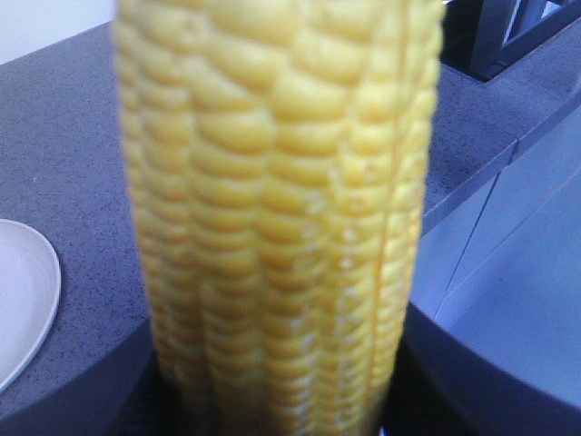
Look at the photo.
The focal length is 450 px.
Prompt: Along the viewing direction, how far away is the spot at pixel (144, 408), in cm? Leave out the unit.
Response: 7.9

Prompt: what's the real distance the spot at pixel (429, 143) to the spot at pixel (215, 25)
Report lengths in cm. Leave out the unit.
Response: 53.6

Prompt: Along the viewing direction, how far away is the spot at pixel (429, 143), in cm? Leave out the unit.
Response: 55.7

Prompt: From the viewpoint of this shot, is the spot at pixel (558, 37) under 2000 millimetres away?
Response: yep

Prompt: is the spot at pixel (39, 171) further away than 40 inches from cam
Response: nope

